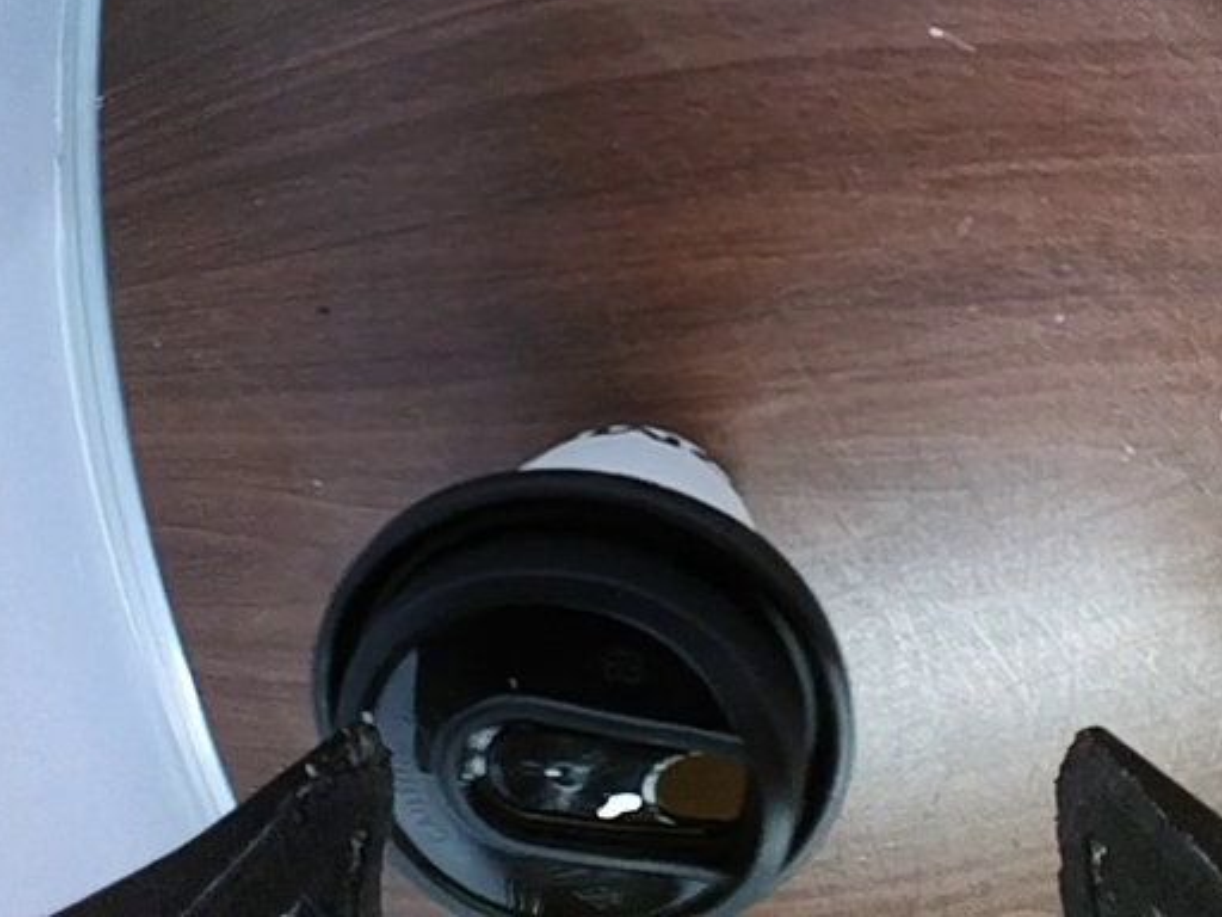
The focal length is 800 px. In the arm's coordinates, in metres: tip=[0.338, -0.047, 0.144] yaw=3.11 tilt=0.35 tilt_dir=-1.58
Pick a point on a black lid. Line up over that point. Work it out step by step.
Black lid: pixel (593, 667)
Going straight down, the gripper lands at: (726, 748)
Error right in the image ≈ -0.018 m
Error up in the image ≈ 0.011 m
Image right, in the arm's axes = (cos(yaw), sin(yaw)) = (cos(3.11), sin(3.11)) = (-1.000, 0.032)
Image up, in the arm's axes = (-sin(yaw), cos(yaw)) = (-0.032, -1.000)
Move = error right × image right + error up × image up = -0.018 × (-1.000, 0.032) + 0.011 × (-0.032, -1.000) = (0.018, -0.012) m
New position = tip + move = (0.338, -0.047) + (0.018, -0.012) = (0.356, -0.059) m
Length of the move = √(0.018² + (-0.012)²) = 0.022 m
Lined up already (within 0.02 m)? 0.022 ≥ 0.02, so no
